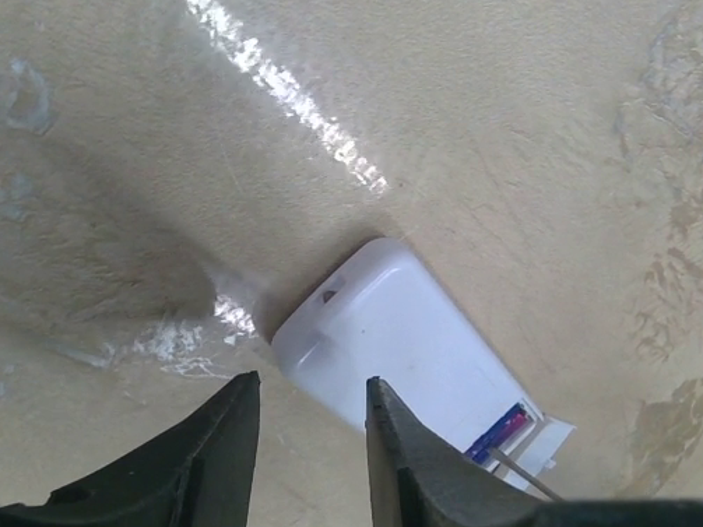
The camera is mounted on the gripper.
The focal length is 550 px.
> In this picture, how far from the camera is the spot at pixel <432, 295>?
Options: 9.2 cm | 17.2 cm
17.2 cm
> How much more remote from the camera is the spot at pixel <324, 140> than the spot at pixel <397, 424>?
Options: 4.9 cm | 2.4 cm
4.9 cm
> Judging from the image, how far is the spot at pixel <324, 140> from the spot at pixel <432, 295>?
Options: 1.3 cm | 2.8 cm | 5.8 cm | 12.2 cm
5.8 cm
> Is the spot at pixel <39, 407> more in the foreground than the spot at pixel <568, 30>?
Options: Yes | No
Yes
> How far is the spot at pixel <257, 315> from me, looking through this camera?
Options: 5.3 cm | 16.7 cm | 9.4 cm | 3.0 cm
16.7 cm
